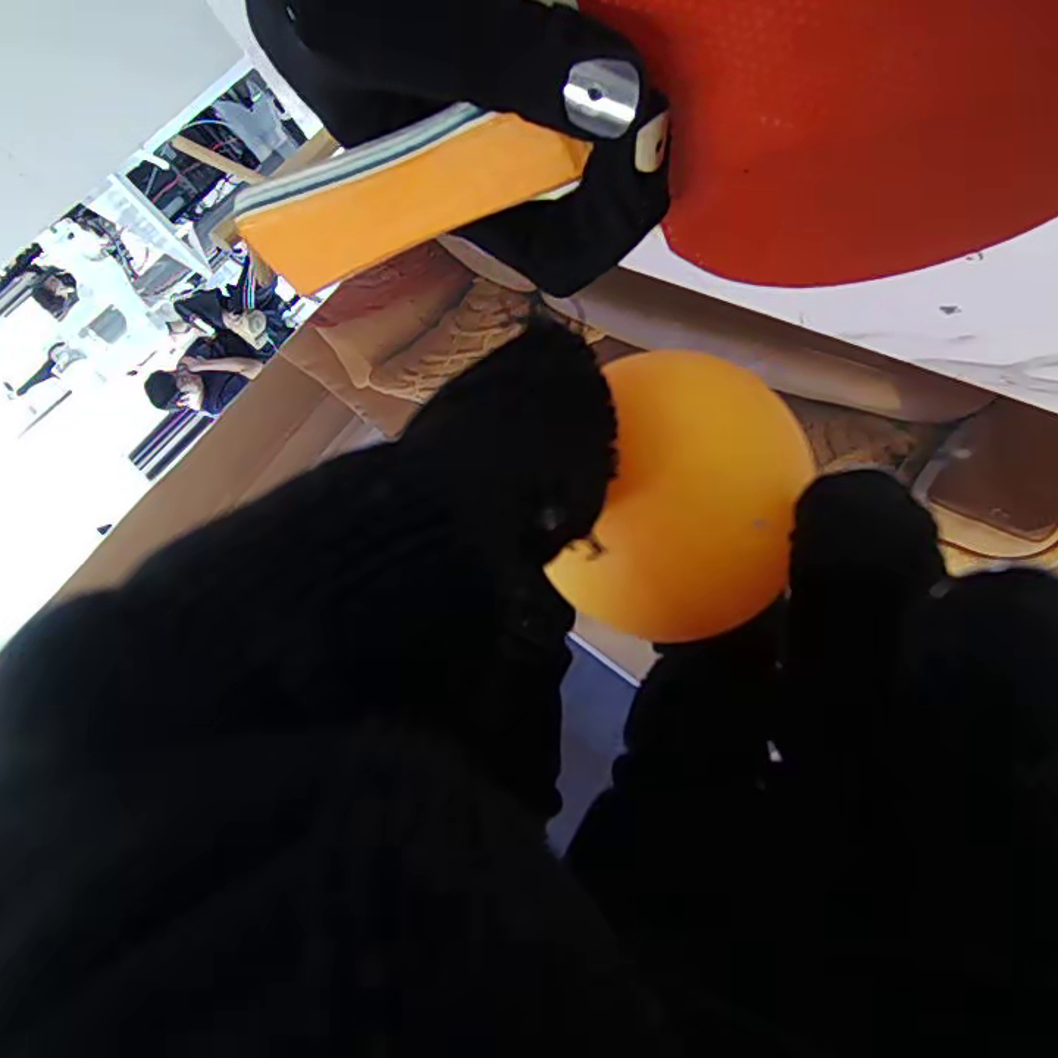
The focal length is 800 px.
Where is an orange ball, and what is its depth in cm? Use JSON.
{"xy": [670, 575], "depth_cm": 11.5}
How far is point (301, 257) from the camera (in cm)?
21.6
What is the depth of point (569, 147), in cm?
17.4
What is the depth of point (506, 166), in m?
0.185
